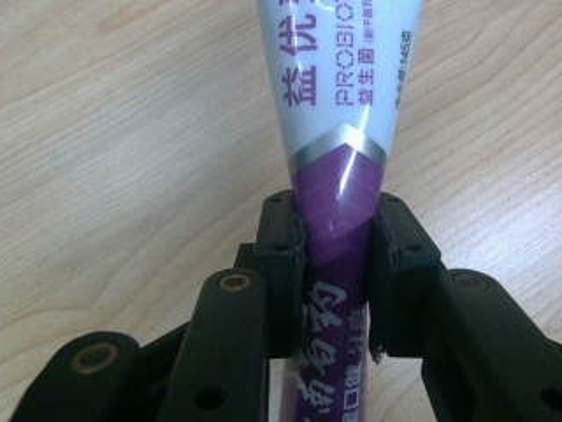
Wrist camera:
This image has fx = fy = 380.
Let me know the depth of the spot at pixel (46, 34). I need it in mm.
roughly 182 millimetres
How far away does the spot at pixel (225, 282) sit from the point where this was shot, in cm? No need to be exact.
roughly 8 centimetres
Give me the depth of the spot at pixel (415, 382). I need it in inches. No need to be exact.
roughly 7 inches
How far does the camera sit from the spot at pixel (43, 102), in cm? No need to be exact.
roughly 18 centimetres
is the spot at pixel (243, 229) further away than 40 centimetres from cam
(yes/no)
no
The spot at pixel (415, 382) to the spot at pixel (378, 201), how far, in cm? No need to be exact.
roughly 11 centimetres
